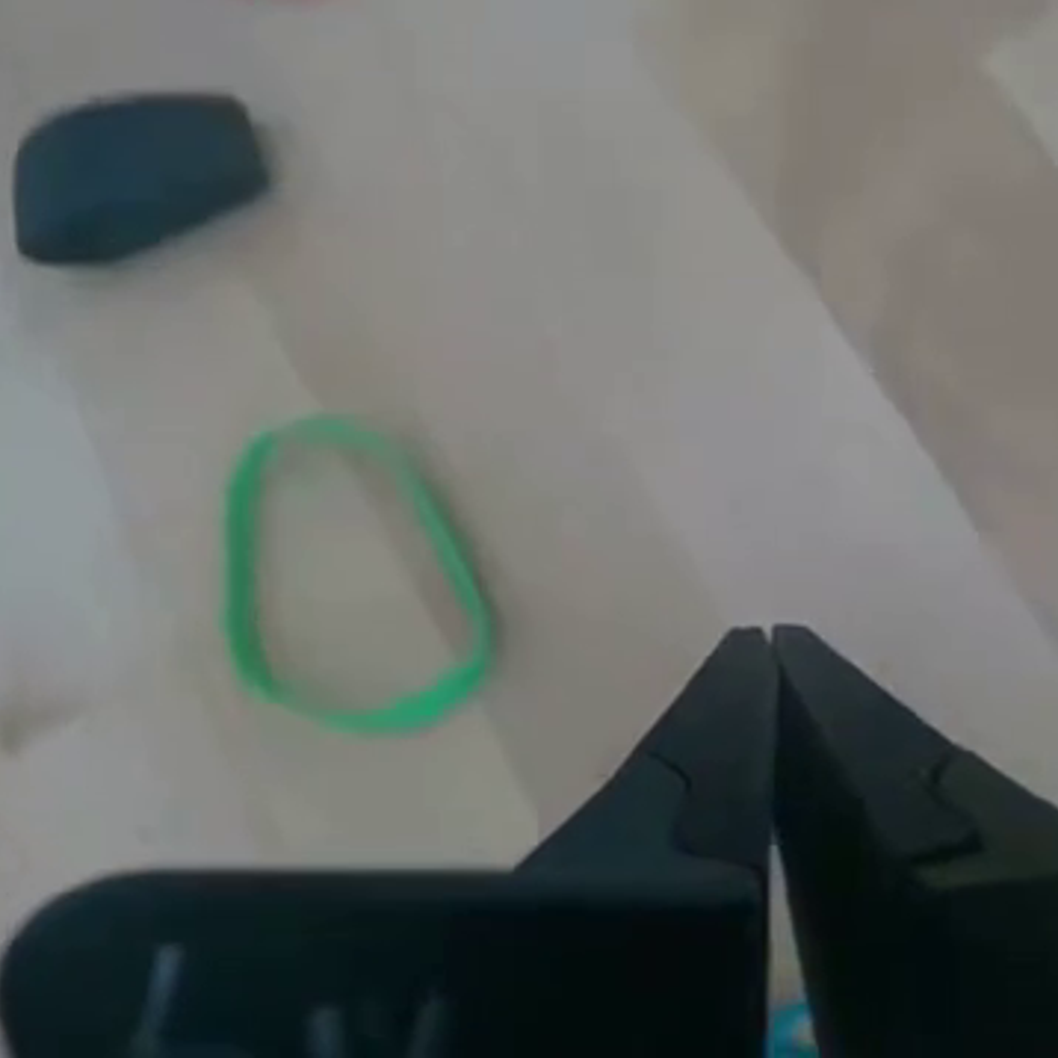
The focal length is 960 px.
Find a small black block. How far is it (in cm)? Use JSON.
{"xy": [137, 166], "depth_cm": 18.8}
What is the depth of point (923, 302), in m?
0.169
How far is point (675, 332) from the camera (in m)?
0.178
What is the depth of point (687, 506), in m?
0.173
